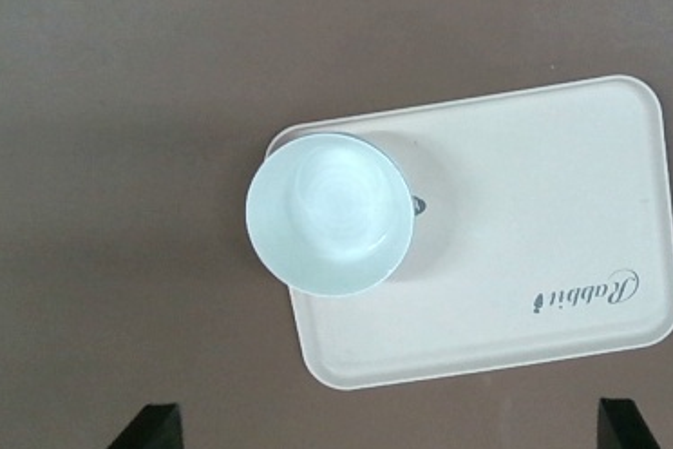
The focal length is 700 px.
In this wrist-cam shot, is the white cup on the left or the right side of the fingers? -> left
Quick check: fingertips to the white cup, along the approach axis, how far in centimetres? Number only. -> 37.0
